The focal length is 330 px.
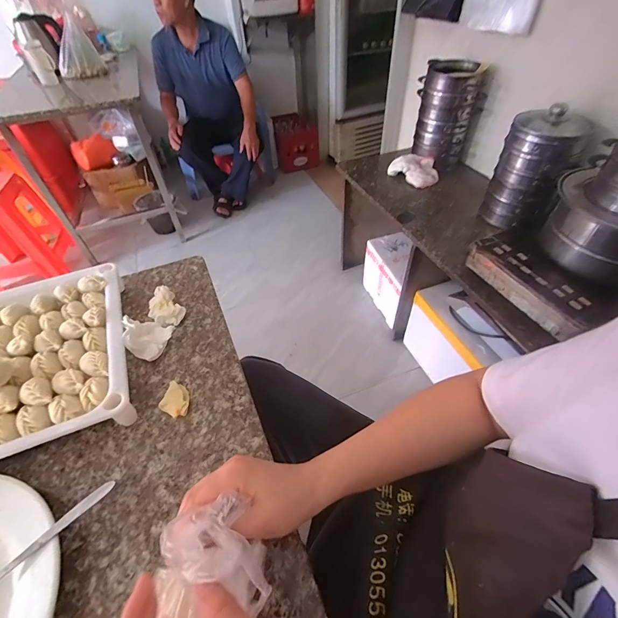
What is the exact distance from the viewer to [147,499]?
323 mm

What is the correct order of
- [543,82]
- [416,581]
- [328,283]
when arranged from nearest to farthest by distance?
[416,581] < [543,82] < [328,283]

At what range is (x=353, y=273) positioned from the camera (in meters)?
1.545

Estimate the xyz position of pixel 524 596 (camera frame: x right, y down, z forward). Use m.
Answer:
(0.125, 0.167, 0.191)

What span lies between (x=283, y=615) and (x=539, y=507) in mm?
212

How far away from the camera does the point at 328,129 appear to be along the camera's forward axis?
2.147 meters

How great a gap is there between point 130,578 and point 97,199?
2.313 m

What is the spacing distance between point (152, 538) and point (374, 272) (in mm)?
1219

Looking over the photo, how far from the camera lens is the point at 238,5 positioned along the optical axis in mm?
1967

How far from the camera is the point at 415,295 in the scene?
111.3 centimetres

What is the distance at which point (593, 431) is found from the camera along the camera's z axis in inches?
8.11

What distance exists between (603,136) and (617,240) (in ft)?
1.146

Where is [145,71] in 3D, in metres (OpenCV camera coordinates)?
(-1.027, -1.490, 2.067)

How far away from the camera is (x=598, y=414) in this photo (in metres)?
0.204

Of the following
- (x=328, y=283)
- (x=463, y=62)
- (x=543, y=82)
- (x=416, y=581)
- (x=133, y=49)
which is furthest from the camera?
(x=133, y=49)

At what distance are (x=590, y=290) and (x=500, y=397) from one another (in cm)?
56.0

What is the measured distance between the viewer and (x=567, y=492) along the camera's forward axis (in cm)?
19.9

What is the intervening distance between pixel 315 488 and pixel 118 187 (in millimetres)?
2093

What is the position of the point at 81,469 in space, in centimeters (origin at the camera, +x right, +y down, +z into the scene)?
(-23.9, 16.8, 34.5)

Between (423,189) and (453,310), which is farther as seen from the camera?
(423,189)

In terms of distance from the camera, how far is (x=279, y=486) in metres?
0.279

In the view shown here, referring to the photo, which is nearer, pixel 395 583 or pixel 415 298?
pixel 395 583

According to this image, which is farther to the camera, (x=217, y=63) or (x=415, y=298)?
(x=217, y=63)
